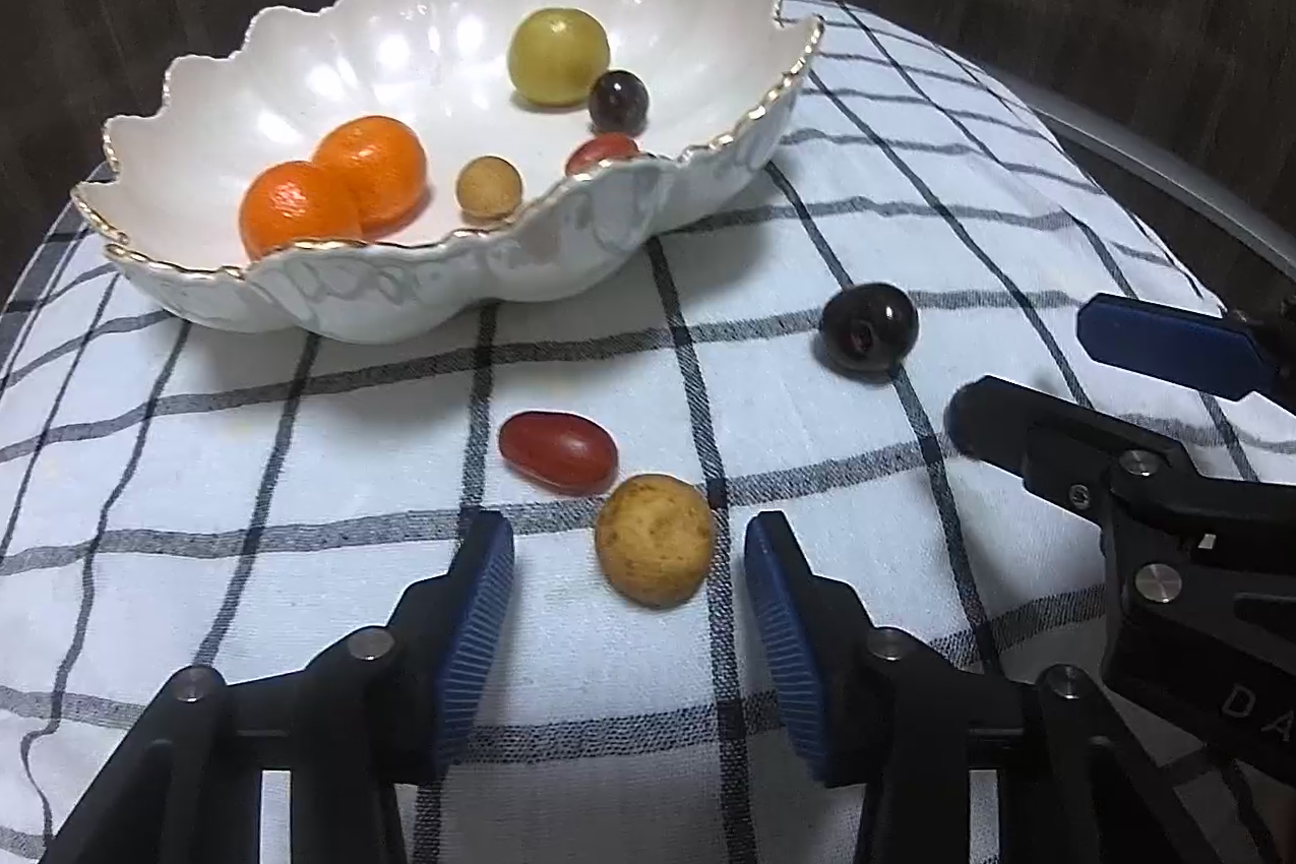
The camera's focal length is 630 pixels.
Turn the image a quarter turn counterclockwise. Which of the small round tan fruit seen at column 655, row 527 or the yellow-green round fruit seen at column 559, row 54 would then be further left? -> the yellow-green round fruit
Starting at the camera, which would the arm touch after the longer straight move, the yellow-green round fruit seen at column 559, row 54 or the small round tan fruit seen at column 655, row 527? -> the yellow-green round fruit
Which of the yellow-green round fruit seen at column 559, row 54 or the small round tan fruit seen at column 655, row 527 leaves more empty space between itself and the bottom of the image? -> the yellow-green round fruit
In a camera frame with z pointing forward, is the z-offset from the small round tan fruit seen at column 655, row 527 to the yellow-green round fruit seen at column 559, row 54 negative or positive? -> positive
